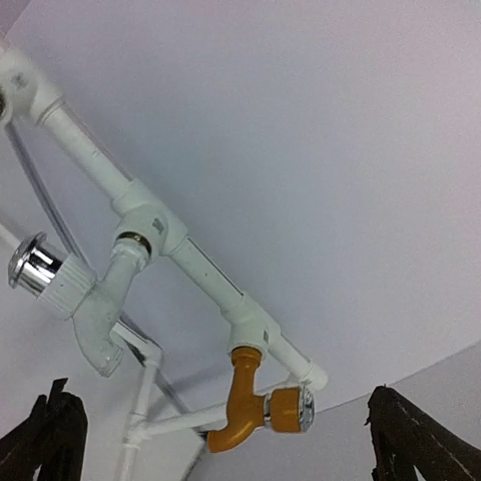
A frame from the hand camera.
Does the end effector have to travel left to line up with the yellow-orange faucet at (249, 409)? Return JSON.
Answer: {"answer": false}
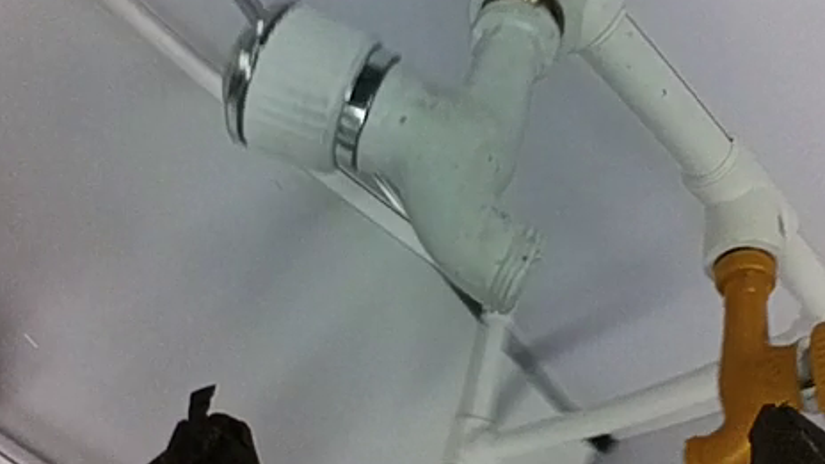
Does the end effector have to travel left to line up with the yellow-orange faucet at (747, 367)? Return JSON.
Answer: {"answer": false}
